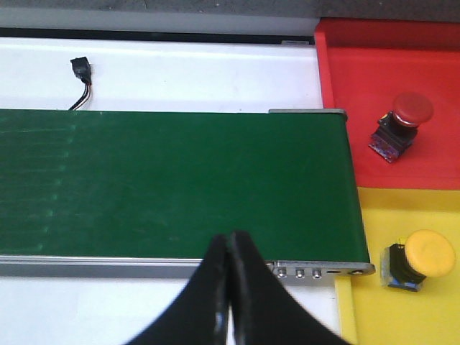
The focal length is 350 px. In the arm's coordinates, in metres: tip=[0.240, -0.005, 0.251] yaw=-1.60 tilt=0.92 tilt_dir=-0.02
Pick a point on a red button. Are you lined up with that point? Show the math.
Red button: at (412, 108)
Going straight down, the gripper lands at: (241, 332)
Offset right in the image ≈ 0.174 m
Offset up in the image ≈ 0.194 m
Image right, in the arm's axes = (cos(yaw), sin(yaw)) = (cos(-1.60), sin(-1.60)) = (-0.029, -1.000)
Image up, in the arm's axes = (-sin(yaw), cos(yaw)) = (1.000, -0.029)
Move = offset right · image right + offset up · image up = 0.174 · (-0.029, -1.000) + 0.194 · (1.000, -0.029) = (0.189, -0.180) m
Target = tip + move = (0.240, -0.005) + (0.189, -0.180) = (0.429, -0.185) m
Length of the move = √(0.189² + (-0.180)²) = 0.261 m
Lined up (within 0.02 m)? 0.261 ≥ 0.02, so no
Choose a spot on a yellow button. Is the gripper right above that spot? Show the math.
Yellow button: at (430, 254)
Going straight down, the gripper lands at: (241, 332)
Offset right in the image ≈ 0.148 m
Offset up in the image ≈ 0.051 m
Image right, in the arm's axes = (cos(yaw), sin(yaw)) = (cos(-1.60), sin(-1.60)) = (-0.029, -1.000)
Image up, in the arm's axes = (-sin(yaw), cos(yaw)) = (1.000, -0.029)
Move = offset right · image right + offset up · image up = 0.148 · (-0.029, -1.000) + 0.051 · (1.000, -0.029) = (0.047, -0.149) m
Target = tip + move = (0.240, -0.005) + (0.047, -0.149) = (0.287, -0.154) m
Length of the move = √(0.047² + (-0.149)²) = 0.156 m
Lined up (within 0.02 m)? 0.156 ≥ 0.02, so no
